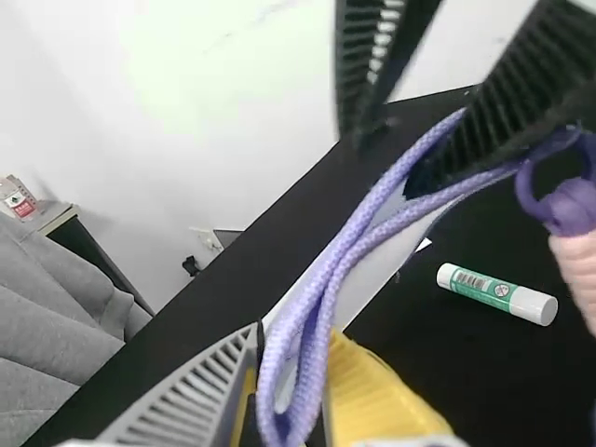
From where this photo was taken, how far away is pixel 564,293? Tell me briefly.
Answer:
29.4 cm.
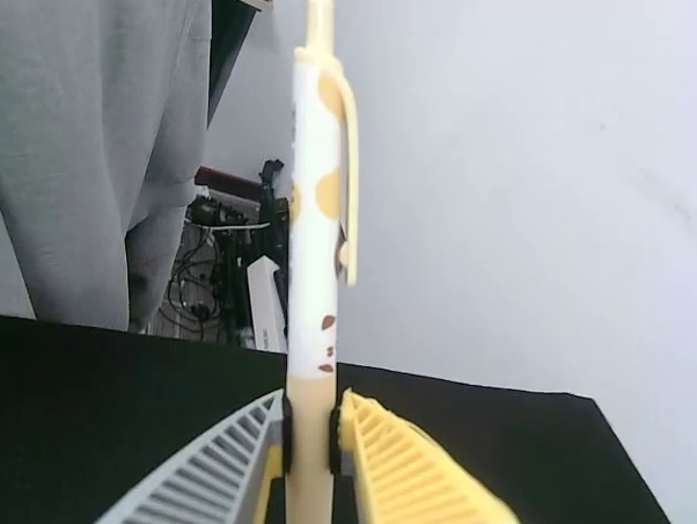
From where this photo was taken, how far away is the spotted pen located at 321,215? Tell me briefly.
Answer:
11.3 cm.
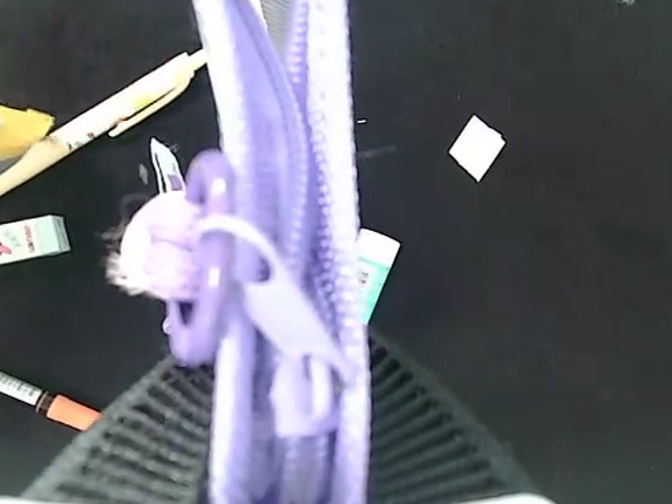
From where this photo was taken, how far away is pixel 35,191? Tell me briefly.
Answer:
28.1 cm.
